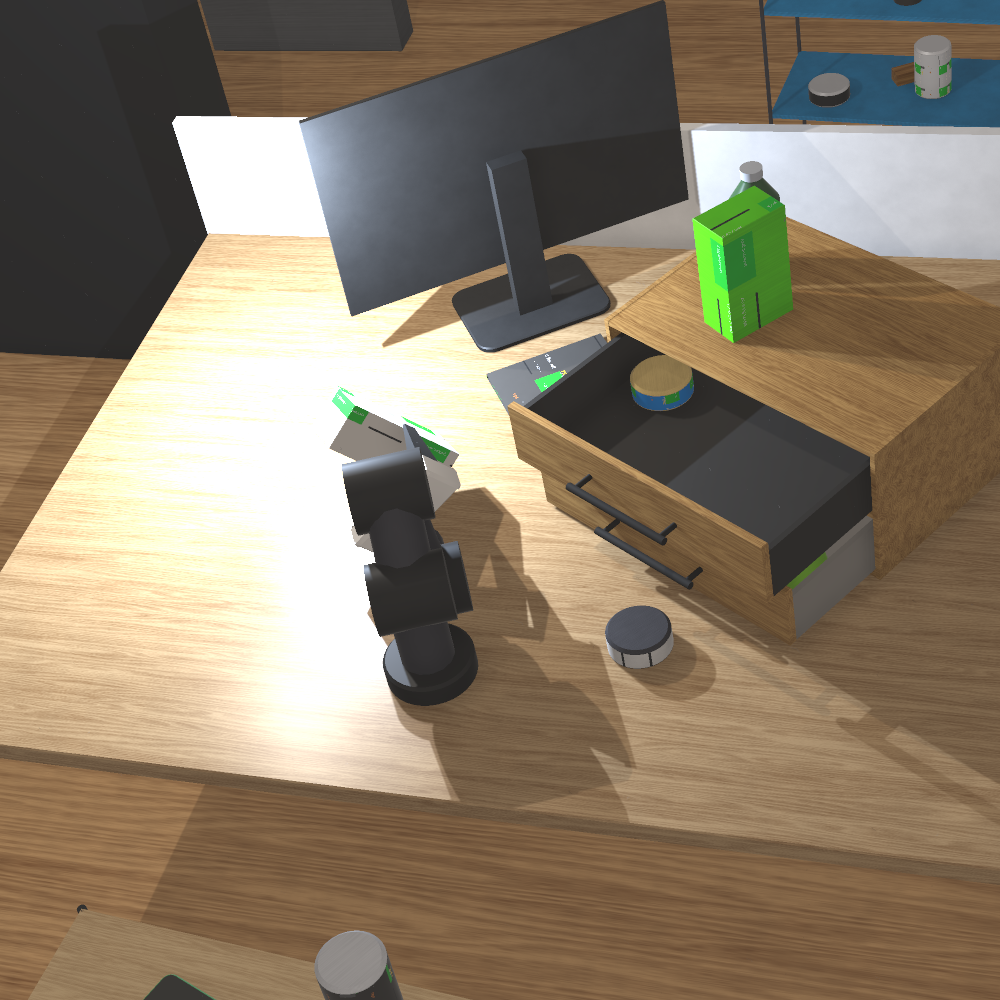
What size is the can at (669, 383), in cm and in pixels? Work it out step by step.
Actual size ≈ 8.5 cm
Edges: (630, 383), (693, 383)
Size in the image = 693 - 630 = 63 px
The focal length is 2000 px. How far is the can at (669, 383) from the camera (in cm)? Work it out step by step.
Distance = focal length × actual size / size in the image = 2000 × 8.5 / 63 = 269.8 cm
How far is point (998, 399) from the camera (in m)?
2.595
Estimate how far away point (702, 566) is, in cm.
255.9
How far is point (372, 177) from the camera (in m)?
2.883
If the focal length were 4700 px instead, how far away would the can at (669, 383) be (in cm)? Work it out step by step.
Distance = focal length × actual size / size in the image = 4700 × 8.5 / 63 = 634.1 cm
